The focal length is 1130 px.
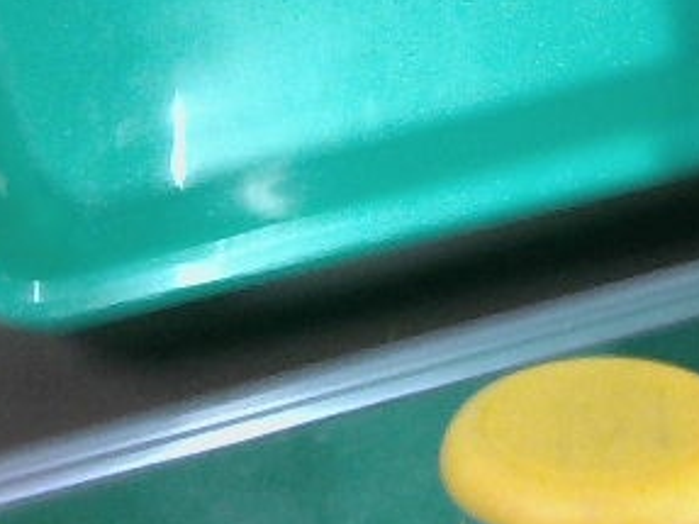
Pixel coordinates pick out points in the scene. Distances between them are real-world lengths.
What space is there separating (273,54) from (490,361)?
0.095m

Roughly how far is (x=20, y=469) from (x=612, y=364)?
0.137 meters

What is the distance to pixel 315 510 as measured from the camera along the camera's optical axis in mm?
227

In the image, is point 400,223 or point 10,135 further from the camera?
point 10,135

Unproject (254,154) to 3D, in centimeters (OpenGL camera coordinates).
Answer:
(-2.2, 2.6, -27.5)

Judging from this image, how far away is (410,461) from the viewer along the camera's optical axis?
0.222m

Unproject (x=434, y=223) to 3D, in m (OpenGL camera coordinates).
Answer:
(0.019, 0.009, -0.248)

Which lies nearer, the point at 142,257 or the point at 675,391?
the point at 675,391

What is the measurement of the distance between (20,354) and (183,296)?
61 mm

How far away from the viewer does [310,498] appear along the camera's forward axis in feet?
0.743

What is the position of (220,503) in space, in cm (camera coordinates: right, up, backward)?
(-2.5, -4.7, -22.8)

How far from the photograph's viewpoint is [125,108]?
0.906 ft

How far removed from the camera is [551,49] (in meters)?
0.258

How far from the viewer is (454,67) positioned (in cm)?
26.3

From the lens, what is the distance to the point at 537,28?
10.14 inches

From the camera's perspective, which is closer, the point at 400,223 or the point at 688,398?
the point at 688,398

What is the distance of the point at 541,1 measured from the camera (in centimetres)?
25.6

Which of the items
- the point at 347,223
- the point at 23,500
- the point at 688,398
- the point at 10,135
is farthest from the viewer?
the point at 10,135

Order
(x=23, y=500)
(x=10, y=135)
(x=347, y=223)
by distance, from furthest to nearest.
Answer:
(x=10, y=135), (x=347, y=223), (x=23, y=500)

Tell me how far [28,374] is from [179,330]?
4.0 cm

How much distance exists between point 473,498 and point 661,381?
0.031 metres

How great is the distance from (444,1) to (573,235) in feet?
0.214

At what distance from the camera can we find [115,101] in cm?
27.6
